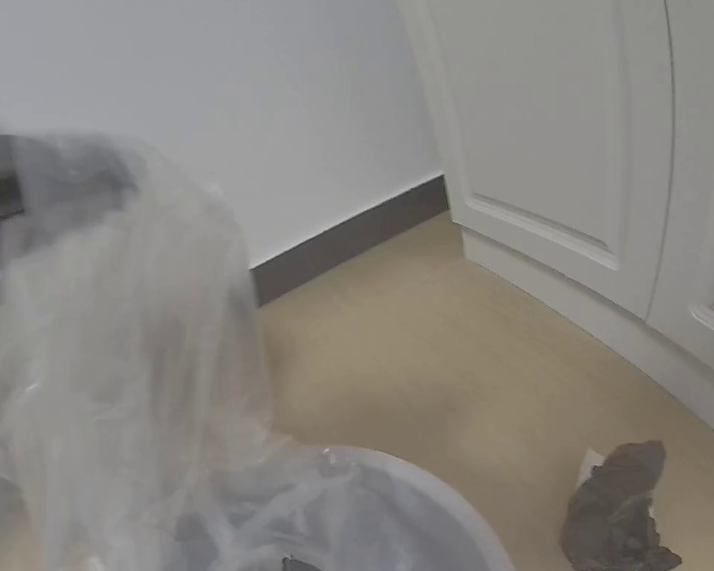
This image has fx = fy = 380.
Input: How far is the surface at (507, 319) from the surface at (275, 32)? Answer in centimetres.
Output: 65.3
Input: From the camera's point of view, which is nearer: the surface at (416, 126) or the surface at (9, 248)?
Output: surface at (9, 248)
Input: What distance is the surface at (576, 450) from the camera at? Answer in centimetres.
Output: 40.4
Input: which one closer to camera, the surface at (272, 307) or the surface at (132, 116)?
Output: surface at (132, 116)
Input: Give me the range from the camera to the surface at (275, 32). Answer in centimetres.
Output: 66.4
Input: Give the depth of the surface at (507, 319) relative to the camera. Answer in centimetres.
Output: 62.1
